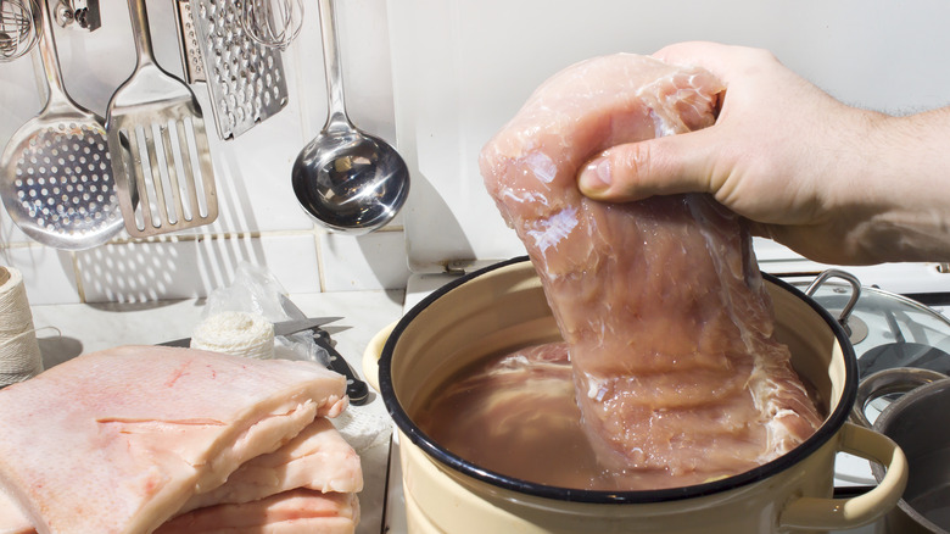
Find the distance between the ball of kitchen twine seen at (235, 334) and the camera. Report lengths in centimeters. It's roughly 84.0cm from the lens.
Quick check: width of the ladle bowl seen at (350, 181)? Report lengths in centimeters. I'd estimate 9.7cm.
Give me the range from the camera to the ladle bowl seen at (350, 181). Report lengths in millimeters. Somewhere near 936mm.
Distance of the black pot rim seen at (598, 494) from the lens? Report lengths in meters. The black pot rim seen at (598, 494) sits about 0.549m away.
